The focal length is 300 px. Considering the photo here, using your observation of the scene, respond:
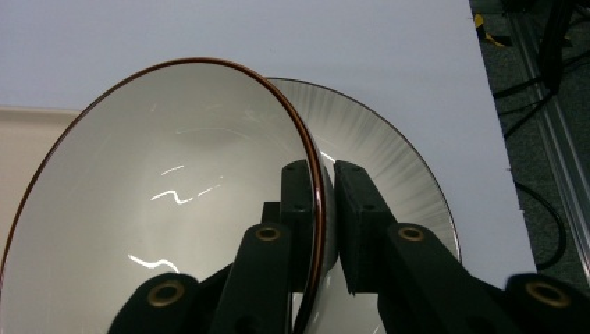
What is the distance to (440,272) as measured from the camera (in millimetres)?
56

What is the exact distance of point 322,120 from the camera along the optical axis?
0.555 feet

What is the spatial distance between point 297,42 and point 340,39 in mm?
31

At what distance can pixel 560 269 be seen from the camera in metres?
0.87

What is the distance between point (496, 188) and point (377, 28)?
0.14m

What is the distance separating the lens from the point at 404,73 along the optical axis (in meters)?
0.20

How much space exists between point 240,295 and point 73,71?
0.780 feet

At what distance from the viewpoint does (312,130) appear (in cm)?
17.3

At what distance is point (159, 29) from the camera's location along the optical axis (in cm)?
22.8

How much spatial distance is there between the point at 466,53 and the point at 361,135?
4.49 inches

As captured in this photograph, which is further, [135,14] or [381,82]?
[135,14]

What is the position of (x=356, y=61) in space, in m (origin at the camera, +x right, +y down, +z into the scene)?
(0.043, -0.072, 0.208)

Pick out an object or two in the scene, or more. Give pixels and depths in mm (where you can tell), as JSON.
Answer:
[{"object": "white bowl", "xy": [167, 202]}, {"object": "grey-streaked bowl", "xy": [388, 152], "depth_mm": 153}]

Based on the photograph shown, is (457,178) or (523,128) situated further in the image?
(523,128)

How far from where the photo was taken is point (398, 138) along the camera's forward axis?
0.489 ft

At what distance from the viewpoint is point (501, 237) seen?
156mm

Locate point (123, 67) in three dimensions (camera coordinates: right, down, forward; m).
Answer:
(-0.122, -0.070, 0.213)

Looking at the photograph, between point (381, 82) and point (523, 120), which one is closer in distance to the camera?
point (381, 82)
